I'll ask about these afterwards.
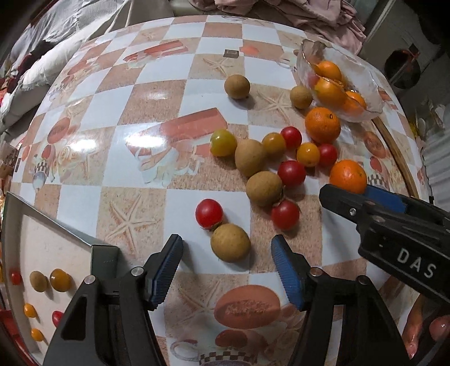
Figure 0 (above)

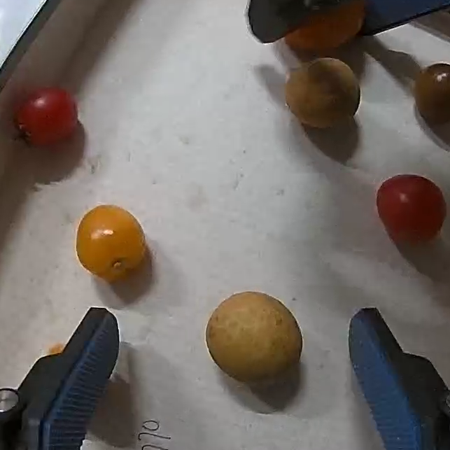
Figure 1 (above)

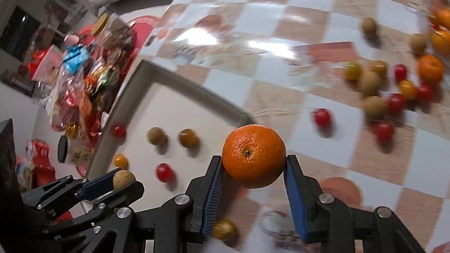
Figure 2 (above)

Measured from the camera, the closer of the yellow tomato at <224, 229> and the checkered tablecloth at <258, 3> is the yellow tomato.
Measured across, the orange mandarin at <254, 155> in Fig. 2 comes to 3.7 cm.
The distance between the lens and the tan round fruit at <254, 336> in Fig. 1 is 11.0 cm.
